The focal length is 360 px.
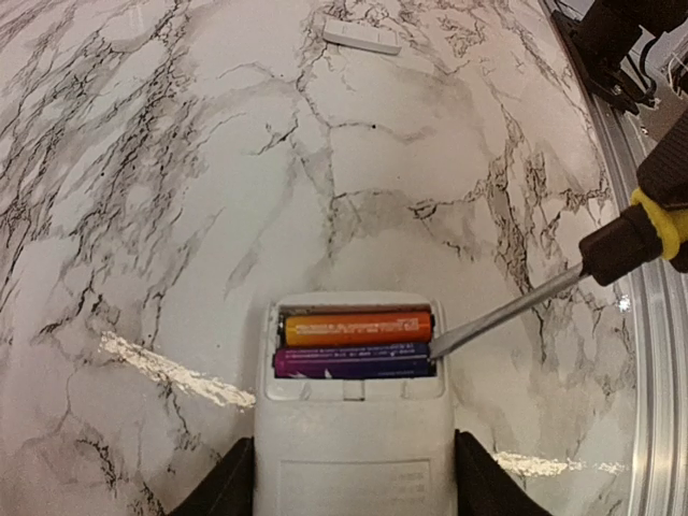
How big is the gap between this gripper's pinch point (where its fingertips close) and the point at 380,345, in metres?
0.032

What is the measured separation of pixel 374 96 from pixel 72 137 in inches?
6.09

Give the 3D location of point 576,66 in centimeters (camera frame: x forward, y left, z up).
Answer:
(27.2, -22.2, 19.6)

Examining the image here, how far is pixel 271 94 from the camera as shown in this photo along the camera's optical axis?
0.535ft

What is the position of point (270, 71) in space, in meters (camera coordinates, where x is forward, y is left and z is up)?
(0.171, 0.043, 0.103)

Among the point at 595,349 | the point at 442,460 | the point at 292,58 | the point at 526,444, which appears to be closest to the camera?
the point at 442,460

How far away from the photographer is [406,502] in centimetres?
7.7

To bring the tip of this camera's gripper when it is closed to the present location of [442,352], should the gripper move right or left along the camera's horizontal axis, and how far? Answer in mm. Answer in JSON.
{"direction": "right", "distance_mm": 24}

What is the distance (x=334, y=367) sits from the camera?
95 mm

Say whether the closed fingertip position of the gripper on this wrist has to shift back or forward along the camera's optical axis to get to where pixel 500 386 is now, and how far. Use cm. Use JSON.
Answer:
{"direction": "forward", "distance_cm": 2.9}

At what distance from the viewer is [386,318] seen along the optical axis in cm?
10.2

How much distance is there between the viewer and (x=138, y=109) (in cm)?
14.5

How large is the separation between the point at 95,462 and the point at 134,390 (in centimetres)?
2.9

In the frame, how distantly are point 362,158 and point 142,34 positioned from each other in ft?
0.556

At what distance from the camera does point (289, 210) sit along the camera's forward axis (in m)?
0.136

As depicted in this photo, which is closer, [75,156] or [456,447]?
[456,447]

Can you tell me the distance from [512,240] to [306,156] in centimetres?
9.8

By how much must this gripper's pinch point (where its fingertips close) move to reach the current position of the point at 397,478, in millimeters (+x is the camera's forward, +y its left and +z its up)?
(-14, -10, 0)

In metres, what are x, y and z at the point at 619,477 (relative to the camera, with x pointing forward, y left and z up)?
(0.113, -0.120, -0.095)

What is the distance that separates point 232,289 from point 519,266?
0.386ft

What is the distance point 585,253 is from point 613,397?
0.354ft

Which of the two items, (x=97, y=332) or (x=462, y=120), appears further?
(x=462, y=120)

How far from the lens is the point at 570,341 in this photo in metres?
0.137

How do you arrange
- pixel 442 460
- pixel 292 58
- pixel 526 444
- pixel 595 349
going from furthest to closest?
pixel 292 58 > pixel 595 349 > pixel 526 444 > pixel 442 460

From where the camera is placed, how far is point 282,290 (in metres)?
0.122

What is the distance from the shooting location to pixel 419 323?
3.96 inches
